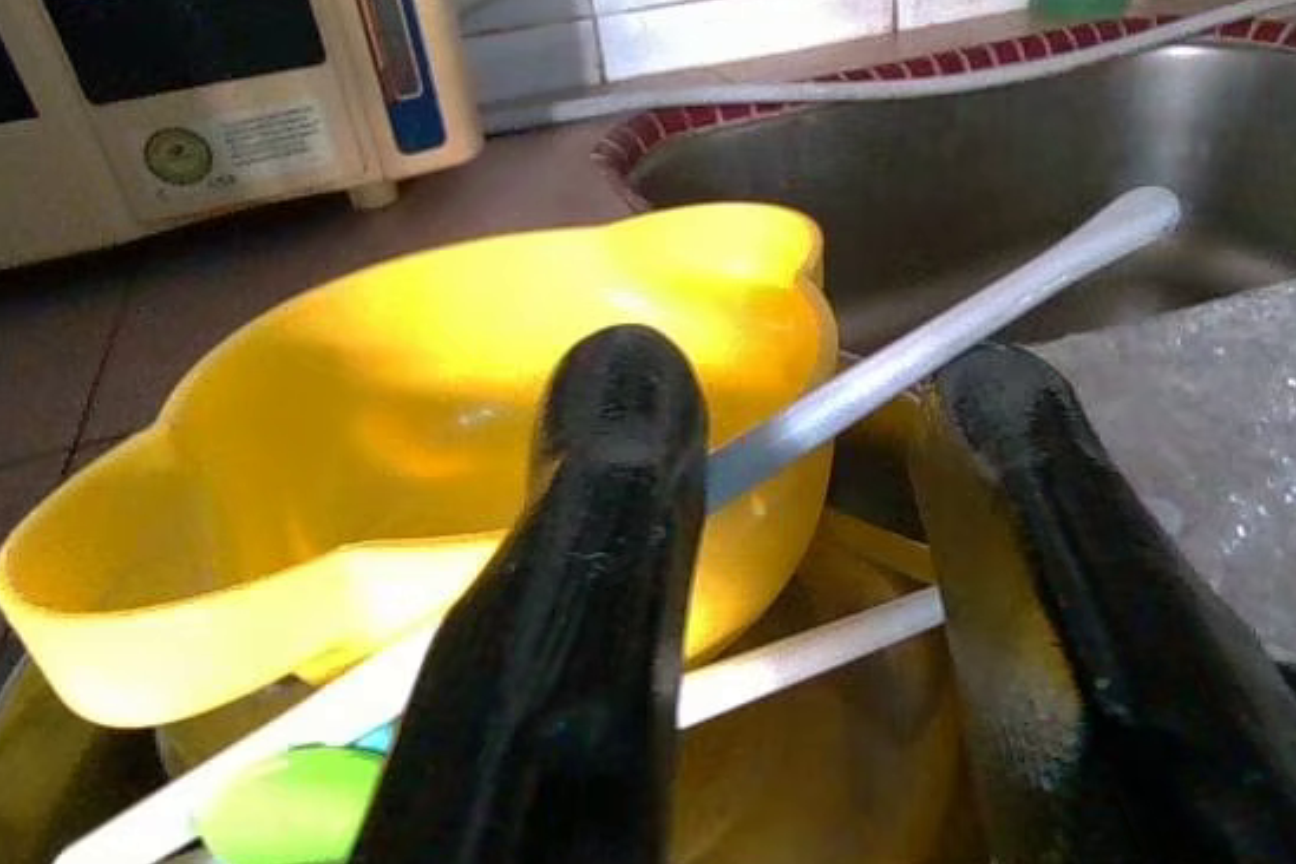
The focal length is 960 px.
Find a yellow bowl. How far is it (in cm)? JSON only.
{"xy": [324, 482], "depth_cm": 17.9}
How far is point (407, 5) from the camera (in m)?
0.316
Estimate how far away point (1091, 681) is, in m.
0.061
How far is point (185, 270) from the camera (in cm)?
32.7
